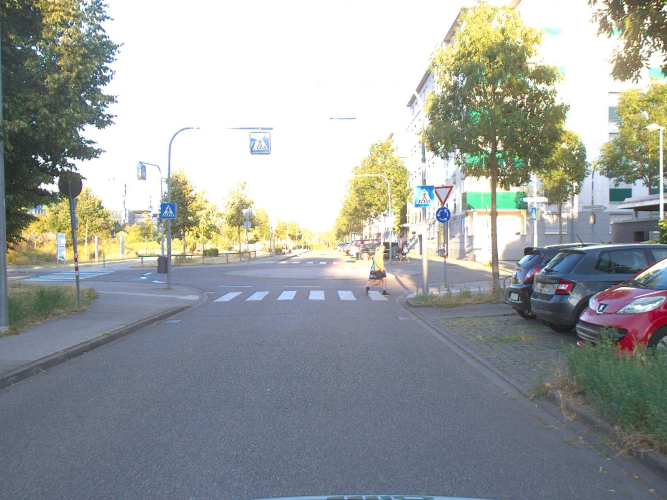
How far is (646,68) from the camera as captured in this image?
6598 mm

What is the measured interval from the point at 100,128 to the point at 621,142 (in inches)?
1011

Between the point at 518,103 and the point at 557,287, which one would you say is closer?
the point at 557,287

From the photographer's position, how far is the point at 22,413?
6687mm

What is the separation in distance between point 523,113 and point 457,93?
2.23 meters

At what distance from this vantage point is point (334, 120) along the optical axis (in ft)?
63.9

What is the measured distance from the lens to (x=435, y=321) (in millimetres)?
14374

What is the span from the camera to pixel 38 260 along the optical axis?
162ft

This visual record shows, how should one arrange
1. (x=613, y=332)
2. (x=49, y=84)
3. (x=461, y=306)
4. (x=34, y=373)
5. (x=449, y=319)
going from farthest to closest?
(x=461, y=306) > (x=449, y=319) > (x=49, y=84) > (x=34, y=373) > (x=613, y=332)

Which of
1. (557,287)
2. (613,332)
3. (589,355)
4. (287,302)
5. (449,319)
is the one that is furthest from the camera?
(287,302)

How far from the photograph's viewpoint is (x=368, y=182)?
2066 inches

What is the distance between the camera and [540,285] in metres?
11.3

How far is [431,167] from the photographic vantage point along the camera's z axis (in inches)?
2619

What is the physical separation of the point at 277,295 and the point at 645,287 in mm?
15595

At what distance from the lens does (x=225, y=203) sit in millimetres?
57577

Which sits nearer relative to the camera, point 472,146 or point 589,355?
point 589,355

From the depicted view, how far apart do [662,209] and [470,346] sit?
12066mm

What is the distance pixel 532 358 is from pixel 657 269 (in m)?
2.00

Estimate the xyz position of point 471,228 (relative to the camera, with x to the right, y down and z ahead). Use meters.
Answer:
(10.20, -1.53, 49.63)

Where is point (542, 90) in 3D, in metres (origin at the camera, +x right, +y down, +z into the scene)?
(5.68, -4.11, 18.12)

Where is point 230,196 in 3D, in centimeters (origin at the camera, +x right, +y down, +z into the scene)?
(-875, -431, 5732)

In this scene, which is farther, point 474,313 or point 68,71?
point 474,313

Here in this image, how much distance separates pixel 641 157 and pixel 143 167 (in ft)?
86.4
